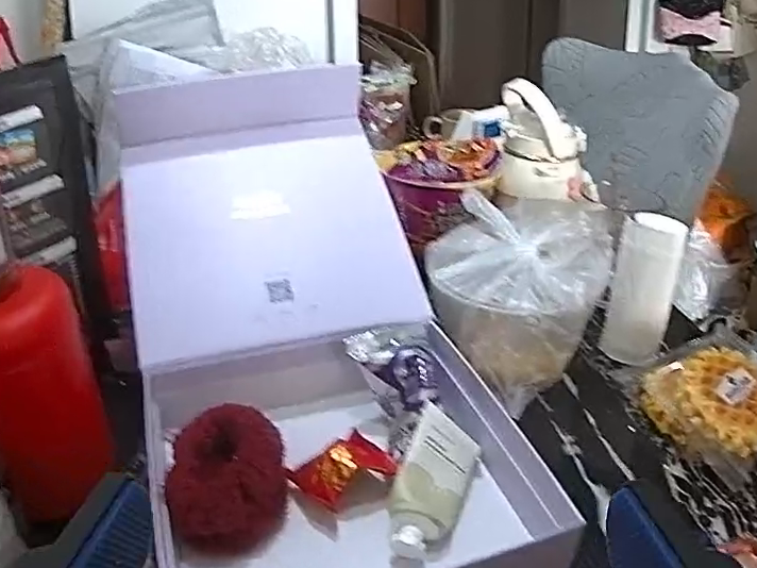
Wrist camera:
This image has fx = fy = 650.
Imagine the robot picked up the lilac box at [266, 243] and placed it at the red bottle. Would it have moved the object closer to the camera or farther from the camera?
closer
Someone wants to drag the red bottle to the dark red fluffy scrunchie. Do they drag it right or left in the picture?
right
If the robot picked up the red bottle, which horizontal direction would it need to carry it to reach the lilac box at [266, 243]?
right
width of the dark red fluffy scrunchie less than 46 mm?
no
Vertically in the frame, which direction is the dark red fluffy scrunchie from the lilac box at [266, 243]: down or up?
down
